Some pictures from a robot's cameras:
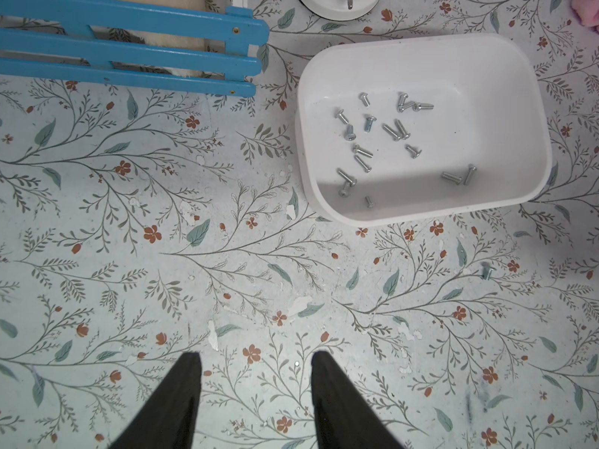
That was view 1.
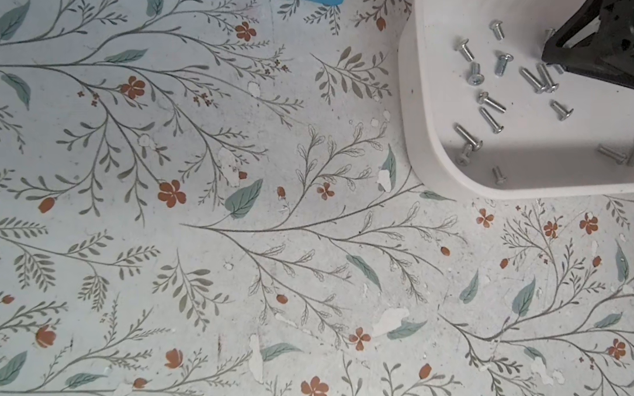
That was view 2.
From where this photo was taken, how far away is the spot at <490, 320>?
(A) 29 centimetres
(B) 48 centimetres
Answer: A
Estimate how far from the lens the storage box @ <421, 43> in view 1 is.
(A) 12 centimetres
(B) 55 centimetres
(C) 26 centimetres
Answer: C
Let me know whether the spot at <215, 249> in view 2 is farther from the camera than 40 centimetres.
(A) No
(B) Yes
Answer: A
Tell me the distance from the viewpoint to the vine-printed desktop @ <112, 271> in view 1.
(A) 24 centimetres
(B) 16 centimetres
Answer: A
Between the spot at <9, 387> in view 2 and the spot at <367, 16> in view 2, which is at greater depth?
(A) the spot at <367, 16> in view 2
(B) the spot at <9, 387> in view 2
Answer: A
